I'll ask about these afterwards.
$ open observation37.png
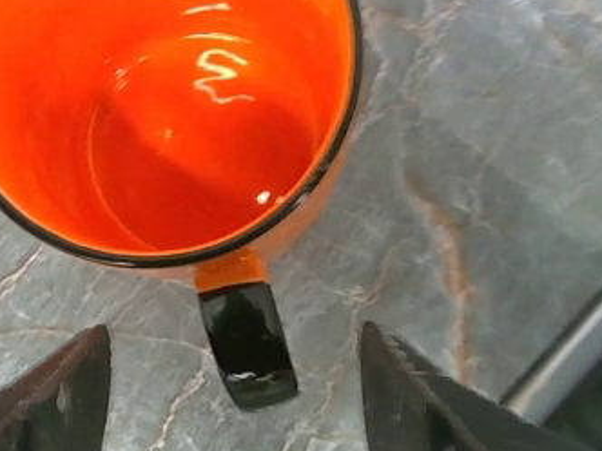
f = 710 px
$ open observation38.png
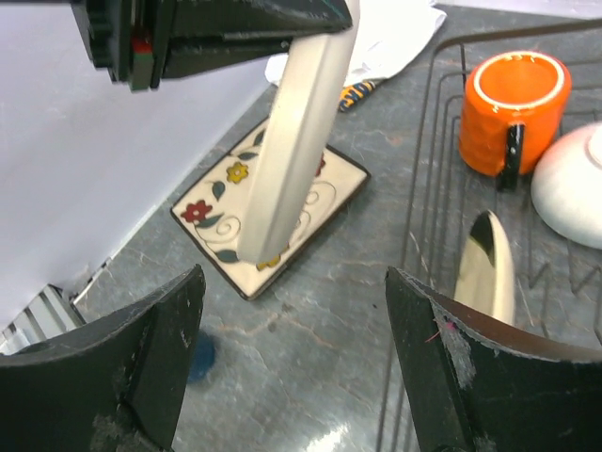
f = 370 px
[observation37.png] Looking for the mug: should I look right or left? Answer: left
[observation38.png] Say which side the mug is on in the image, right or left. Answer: right
